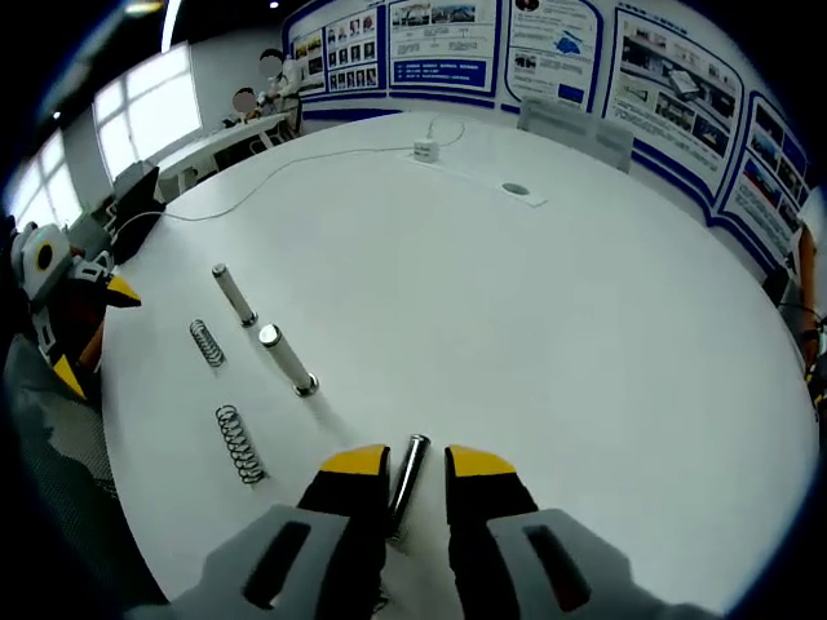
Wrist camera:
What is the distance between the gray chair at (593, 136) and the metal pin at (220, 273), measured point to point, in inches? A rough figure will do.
42 inches
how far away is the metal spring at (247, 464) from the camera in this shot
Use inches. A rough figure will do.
5 inches
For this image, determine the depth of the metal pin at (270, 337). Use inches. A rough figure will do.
5 inches
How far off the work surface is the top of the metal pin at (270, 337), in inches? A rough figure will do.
2 inches
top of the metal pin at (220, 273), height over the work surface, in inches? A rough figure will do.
2 inches
